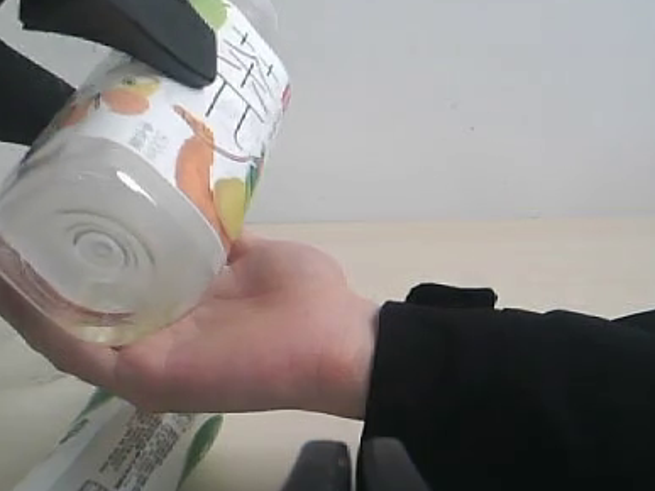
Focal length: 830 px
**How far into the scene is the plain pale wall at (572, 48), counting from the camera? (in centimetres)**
62.2 cm

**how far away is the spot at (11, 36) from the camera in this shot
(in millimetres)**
634 mm

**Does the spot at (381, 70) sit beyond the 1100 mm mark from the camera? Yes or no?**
no

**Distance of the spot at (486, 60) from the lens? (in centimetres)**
62.9 cm

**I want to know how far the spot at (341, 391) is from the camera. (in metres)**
0.281 m

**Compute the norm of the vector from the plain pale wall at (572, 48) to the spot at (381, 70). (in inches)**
5.6 in

